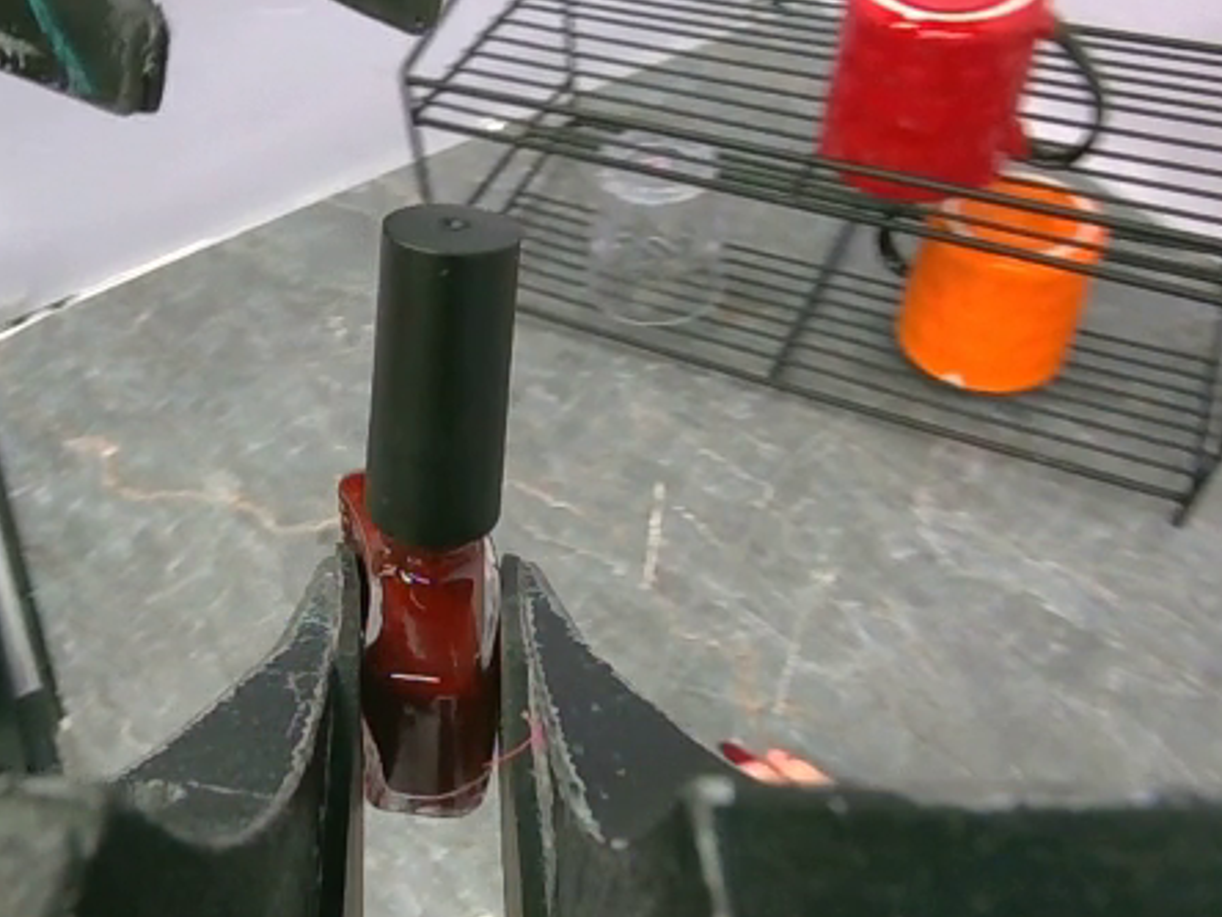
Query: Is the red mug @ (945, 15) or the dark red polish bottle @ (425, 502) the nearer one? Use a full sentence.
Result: In the depth comparison of the red mug @ (945, 15) and the dark red polish bottle @ (425, 502), the closer one is the dark red polish bottle.
